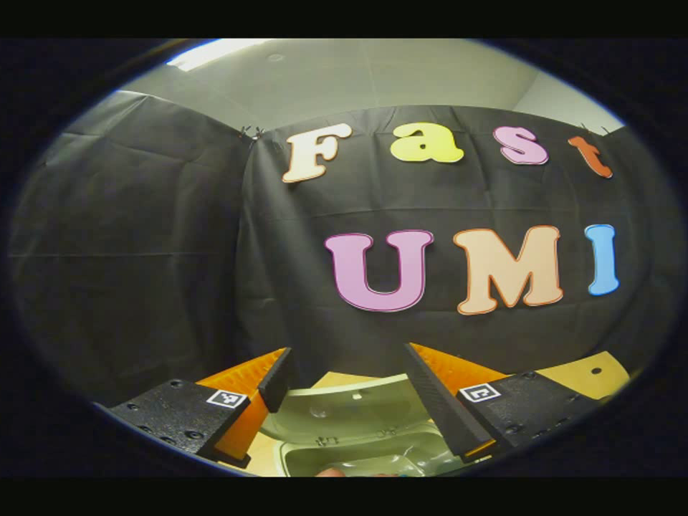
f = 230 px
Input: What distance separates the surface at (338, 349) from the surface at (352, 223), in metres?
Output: 0.484 metres.
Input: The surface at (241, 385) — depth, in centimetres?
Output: 8.4 centimetres.
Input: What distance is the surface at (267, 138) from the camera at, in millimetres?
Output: 805 millimetres.
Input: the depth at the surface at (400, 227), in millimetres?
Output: 637 millimetres.
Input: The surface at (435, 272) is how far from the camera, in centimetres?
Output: 59.9 centimetres.
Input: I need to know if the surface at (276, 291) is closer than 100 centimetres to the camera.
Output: Yep.
